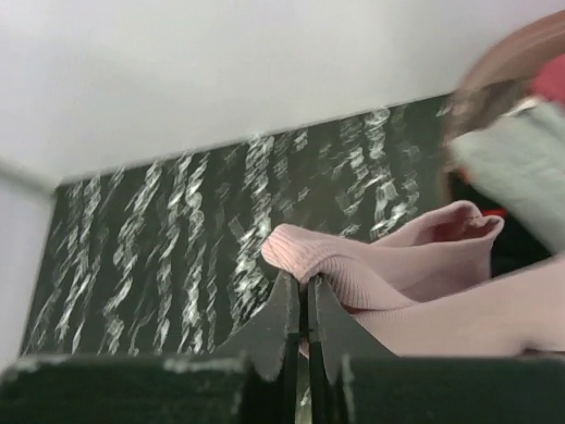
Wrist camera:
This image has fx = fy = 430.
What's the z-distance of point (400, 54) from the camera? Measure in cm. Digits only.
58.4
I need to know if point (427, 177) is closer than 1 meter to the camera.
Yes.
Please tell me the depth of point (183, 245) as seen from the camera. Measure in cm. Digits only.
76.4
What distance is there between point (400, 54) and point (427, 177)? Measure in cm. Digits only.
17.7
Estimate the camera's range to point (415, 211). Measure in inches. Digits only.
23.8
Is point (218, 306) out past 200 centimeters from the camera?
No.
